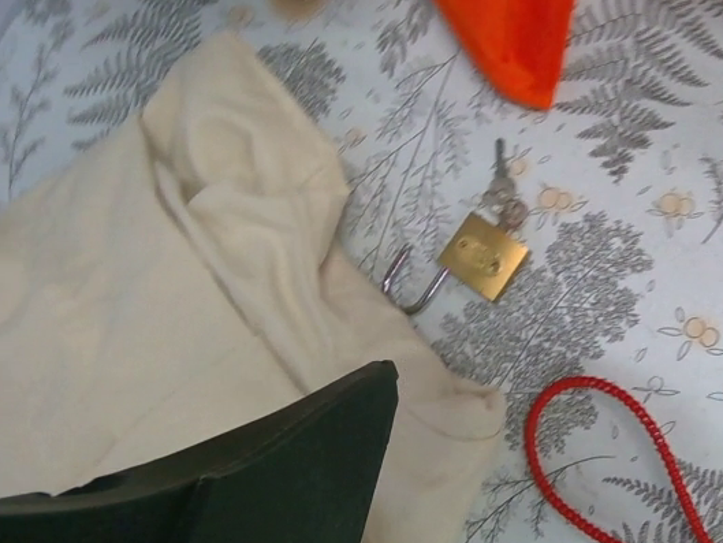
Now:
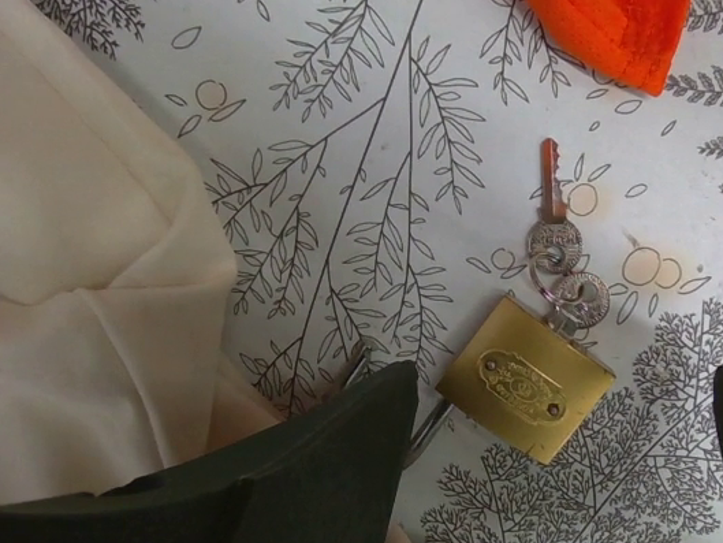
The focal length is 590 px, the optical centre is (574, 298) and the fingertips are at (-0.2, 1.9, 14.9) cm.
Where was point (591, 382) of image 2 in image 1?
[514, 252]
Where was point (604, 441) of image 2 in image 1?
[531, 298]
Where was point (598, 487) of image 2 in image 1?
[528, 327]
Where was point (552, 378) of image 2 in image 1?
[493, 249]
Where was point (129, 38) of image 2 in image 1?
[323, 117]
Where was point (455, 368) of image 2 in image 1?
[447, 249]
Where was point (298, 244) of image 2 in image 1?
[381, 199]
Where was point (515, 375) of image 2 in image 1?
[475, 248]
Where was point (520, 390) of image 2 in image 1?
[476, 255]
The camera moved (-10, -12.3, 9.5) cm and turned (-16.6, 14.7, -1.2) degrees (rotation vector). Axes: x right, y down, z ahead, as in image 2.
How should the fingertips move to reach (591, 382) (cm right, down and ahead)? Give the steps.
In image 1: (514, 252)
Lens distortion: small
With the camera's turn undone = (514, 252) rotated by (16.6, -14.7, 1.2) degrees = (345, 57)
Shift in y = 57 − 382 = -325 px
Pixels from centre = 57 − 298 = -241 px
Depth = (focal length × move down − pixels from centre × move ahead) / shift = (590 × (-12.3) − (-241) × 9.5) / (-325) = (-7257 − (-2289.5)) / (-325) = -4967.5 / (-325) = 15.3 cm
Right of the camera = (x − centre x) × depth / focal length = (591 − 574) × 15.3 / 590 = 0.4 cm
Down from the camera = (y − centre y) × depth / focal length = (382 − 298) × 15.3 / 590 = 2.2 cm
From the fingertips = (right, down, depth) − fingertips = (0.4, 2.2, 15.3) − (-0.2, 1.9, 14.9) = (0.6, 0.3, 0.4) cm
Between the fingers? yes
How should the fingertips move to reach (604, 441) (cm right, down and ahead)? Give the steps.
In image 1: (531, 298)
Lens distortion: small
With the camera's turn undone = (531, 298) rotated by (16.6, -14.7, 1.2) degrees = (367, 113)
Shift in y = 113 − 441 = -328 px
Pixels from centre = 113 − 298 = -185 px
Depth = (focal length × move down − pixels from centre × move ahead) / shift = (590 × (-12.3) − (-185) × 9.5) / (-328) = (-7257 − (-1757.5)) / (-328) = -5499.5 / (-328) = 16.8 cm
Right of the camera = (x − centre x) × depth / focal length = (604 − 574) × 16.8 / 590 = 0.9 cm
Down from the camera = (y − centre y) × depth / focal length = (441 − 298) × 16.8 / 590 = 4.1 cm
From the fingertips = (right, down, depth) − fingertips = (0.9, 4.1, 16.8) − (-0.2, 1.9, 14.9) = (1.1, 2.2, 1.9) cm
Between the fingers? no
